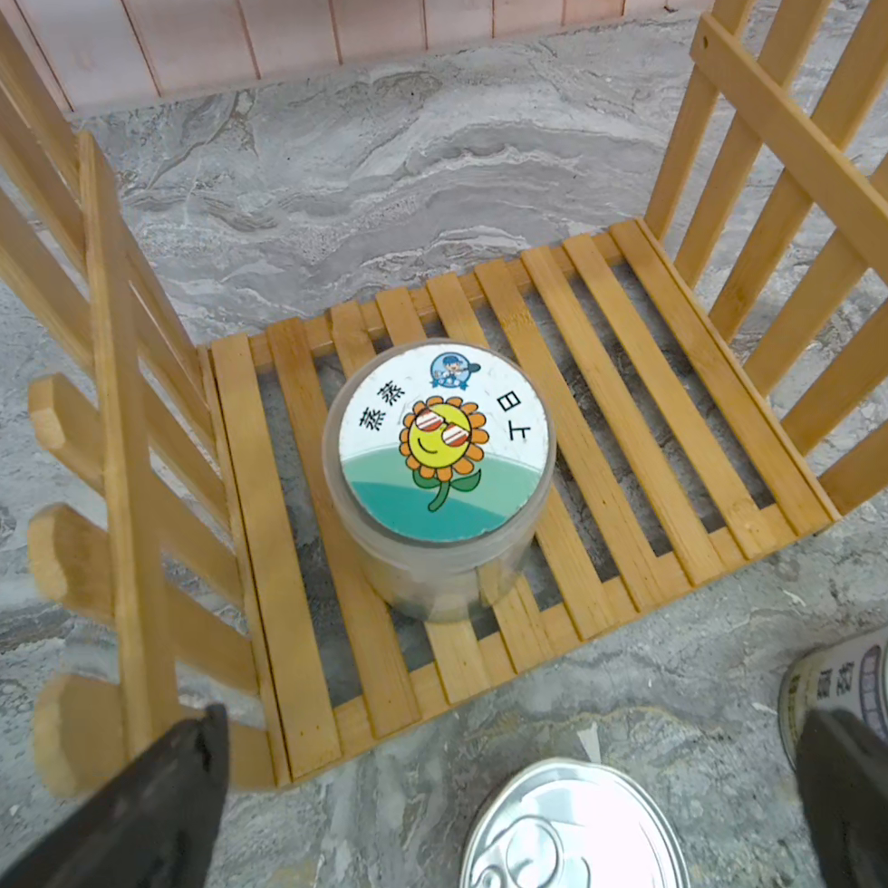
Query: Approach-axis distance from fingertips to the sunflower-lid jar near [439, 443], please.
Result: 12.0cm in the pointing direction.
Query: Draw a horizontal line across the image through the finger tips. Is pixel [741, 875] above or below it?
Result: In the image, pixel [741, 875] is below the finger tips.
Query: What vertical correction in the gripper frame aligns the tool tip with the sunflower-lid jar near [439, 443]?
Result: Move the gripper 2.4cm down.
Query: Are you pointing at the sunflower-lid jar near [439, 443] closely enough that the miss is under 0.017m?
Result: No.
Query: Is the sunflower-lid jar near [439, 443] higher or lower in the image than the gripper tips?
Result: The sunflower-lid jar near [439, 443] is higher in the image.
